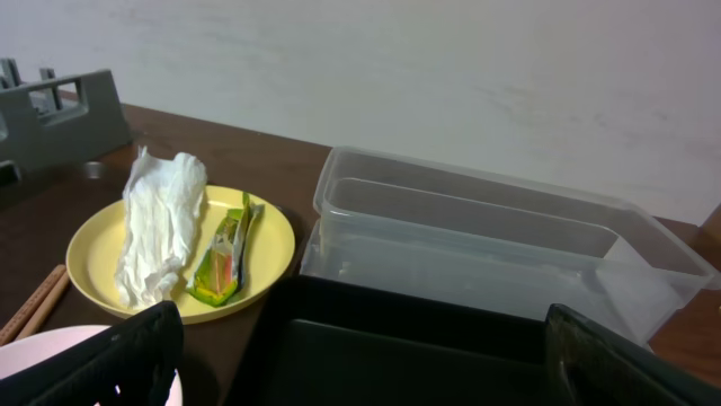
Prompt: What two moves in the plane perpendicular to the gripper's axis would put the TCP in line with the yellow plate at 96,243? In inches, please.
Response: 9.1 in to the left, 3.7 in down

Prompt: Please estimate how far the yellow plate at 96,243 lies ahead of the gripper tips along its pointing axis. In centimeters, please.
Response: ~20.2 cm

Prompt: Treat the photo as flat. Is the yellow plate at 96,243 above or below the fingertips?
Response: above

